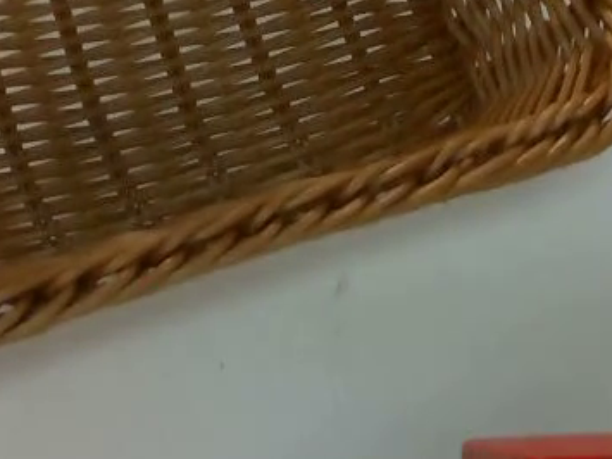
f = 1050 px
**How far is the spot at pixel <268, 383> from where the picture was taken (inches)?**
15.6 inches

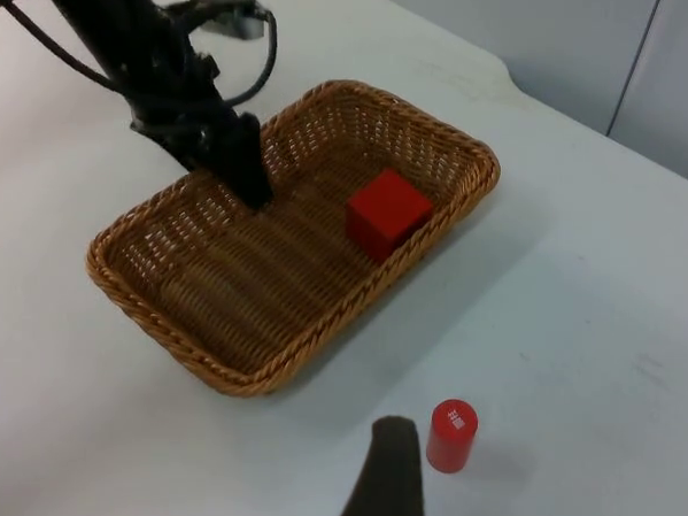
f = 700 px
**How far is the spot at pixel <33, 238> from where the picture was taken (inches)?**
24.2 inches

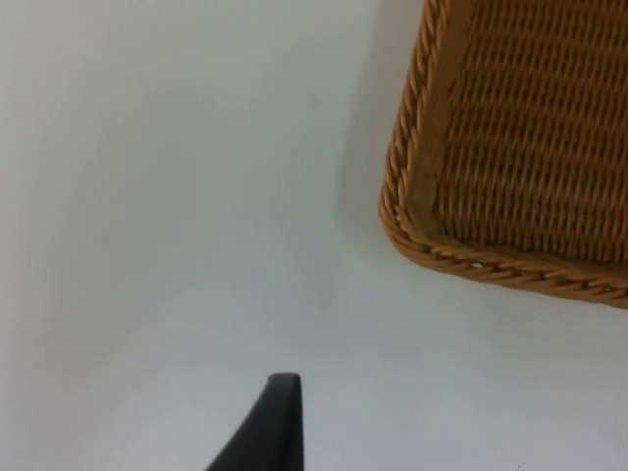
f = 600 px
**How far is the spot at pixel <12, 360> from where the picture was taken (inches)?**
14.1 inches

